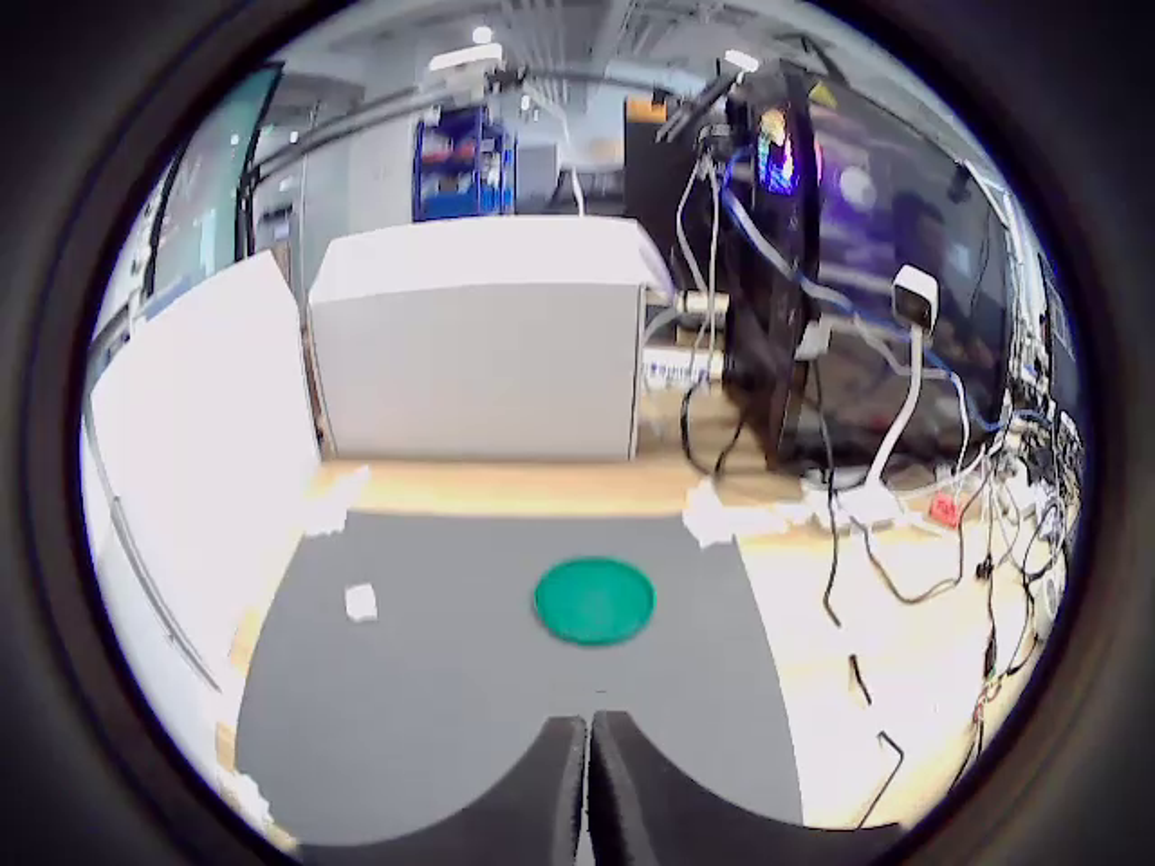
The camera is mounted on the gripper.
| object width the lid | 8.8 cm |
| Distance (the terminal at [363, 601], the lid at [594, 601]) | 17.8 cm |
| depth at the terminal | 34.2 cm |
